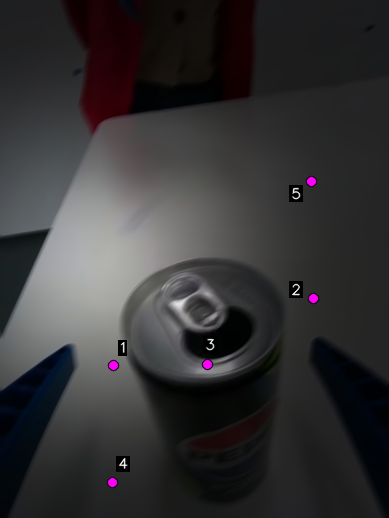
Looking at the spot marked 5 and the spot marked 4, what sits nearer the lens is the spot marked 4.
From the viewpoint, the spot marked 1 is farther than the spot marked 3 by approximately 11.8 centimetres.
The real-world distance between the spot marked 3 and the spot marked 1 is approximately 13.6 centimetres.
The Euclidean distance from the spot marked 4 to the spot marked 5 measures 37.3 centimetres.
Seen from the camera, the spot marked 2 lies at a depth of 24.2 centimetres.
